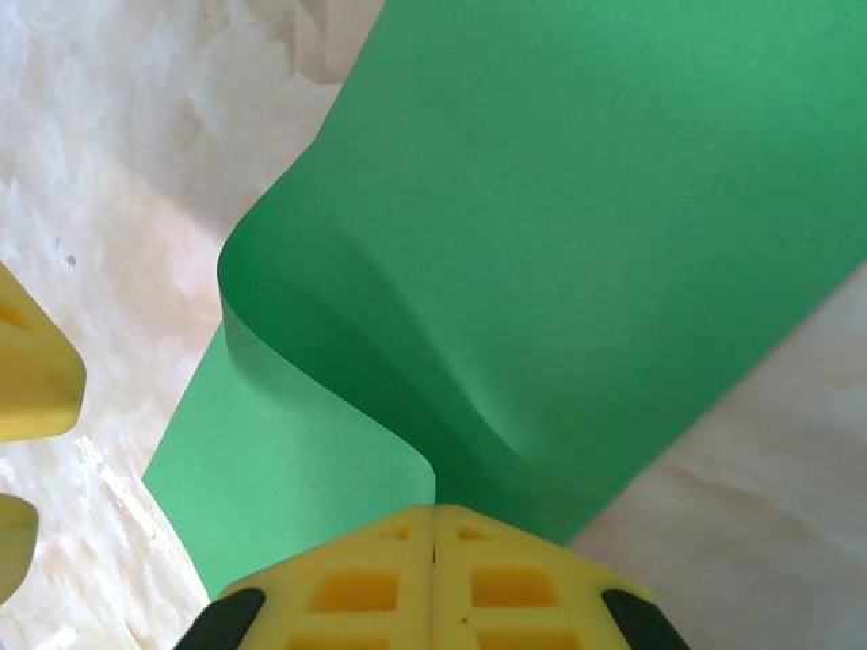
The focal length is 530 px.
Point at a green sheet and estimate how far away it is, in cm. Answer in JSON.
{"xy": [558, 213], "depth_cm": 9.0}
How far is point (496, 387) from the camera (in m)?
0.099
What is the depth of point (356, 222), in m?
0.112
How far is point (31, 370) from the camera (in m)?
0.080
